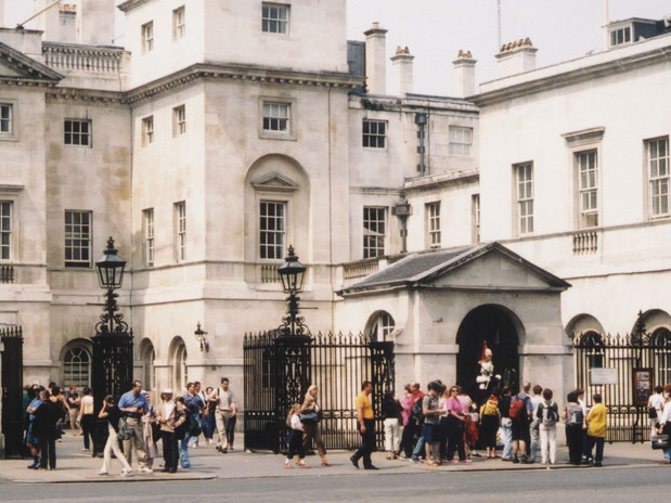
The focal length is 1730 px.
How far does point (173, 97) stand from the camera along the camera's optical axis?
54571 mm

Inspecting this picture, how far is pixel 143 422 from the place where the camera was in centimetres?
3243

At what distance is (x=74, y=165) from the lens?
56.1m

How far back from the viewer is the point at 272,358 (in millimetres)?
36978

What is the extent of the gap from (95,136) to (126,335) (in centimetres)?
2142

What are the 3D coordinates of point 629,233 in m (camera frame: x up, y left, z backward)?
(0.47, -7.66, -45.53)

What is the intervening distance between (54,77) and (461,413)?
23.8 meters

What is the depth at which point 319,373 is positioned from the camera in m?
49.8

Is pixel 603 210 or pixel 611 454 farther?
pixel 603 210

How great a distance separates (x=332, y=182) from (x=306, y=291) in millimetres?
3690

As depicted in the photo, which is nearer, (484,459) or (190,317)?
(484,459)

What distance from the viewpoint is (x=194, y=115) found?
5342 centimetres

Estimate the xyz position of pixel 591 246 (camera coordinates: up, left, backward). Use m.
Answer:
(0.13, -6.88, -46.90)

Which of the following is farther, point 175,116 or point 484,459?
point 175,116

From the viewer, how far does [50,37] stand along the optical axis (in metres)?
59.9

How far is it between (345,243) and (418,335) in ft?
60.1

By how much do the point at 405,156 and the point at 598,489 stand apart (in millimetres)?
31795

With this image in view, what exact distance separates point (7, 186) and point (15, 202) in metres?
0.57

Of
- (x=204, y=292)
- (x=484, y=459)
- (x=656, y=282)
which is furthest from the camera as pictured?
(x=204, y=292)

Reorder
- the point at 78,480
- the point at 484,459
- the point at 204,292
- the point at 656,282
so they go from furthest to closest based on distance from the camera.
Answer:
1. the point at 204,292
2. the point at 656,282
3. the point at 484,459
4. the point at 78,480

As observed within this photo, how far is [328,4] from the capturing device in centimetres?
5593

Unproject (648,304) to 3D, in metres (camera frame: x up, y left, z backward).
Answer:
(-1.35, -8.01, -44.64)

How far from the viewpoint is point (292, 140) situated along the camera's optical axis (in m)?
54.7
